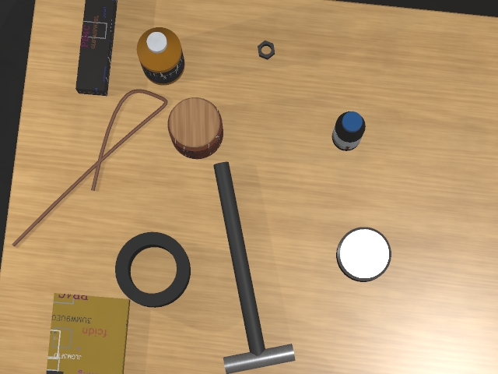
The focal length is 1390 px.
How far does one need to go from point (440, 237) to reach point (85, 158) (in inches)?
22.88

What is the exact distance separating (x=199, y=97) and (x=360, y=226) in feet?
1.09

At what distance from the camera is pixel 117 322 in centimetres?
217.1

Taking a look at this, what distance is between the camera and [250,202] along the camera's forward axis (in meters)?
2.21

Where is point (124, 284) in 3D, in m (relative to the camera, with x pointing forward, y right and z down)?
(2.151, -0.194, 0.152)

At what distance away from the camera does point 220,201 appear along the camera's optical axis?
220.1 cm

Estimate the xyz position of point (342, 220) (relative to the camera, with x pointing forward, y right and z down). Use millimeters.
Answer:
(2211, 150, 53)

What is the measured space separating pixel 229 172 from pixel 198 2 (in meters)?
0.29

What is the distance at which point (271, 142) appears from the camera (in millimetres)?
2228

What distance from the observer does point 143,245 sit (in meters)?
2.16

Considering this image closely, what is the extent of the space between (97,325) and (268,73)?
0.49 metres

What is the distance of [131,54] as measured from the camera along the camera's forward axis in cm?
224.7

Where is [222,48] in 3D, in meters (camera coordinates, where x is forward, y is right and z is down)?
(2.248, -0.042, -0.224)

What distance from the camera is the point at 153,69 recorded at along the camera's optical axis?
2.13 metres

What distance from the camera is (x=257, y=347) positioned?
216.0cm

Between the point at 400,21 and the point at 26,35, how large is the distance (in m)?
1.09

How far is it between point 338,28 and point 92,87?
40.8 cm

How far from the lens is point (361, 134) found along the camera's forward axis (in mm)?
2123
